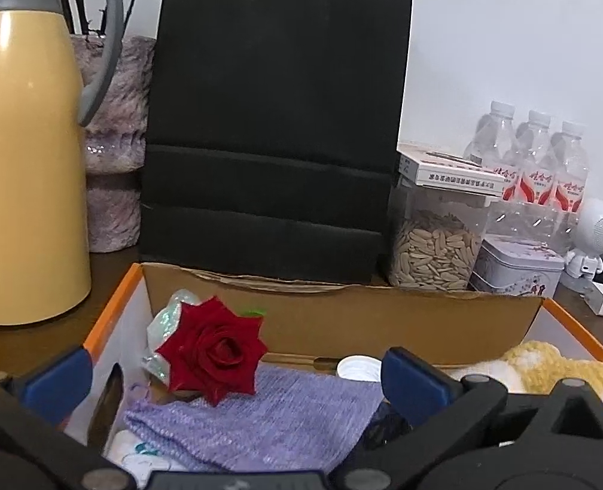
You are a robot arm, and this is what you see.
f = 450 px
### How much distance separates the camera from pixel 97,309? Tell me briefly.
From the lens, pixel 97,309 is about 35.4 cm away.

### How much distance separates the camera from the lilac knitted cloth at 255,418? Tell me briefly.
From the lens, the lilac knitted cloth at 255,418 is about 21.0 cm away.

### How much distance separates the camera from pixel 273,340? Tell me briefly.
From the lens, pixel 273,340 is about 32.1 cm away.

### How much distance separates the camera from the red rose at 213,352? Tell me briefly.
From the lens, the red rose at 213,352 is about 22.7 cm away.

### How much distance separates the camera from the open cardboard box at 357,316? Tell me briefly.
From the lens, the open cardboard box at 357,316 is about 32.0 cm away.

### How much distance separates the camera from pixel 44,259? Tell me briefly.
From the lens, pixel 44,259 is about 30.7 cm away.

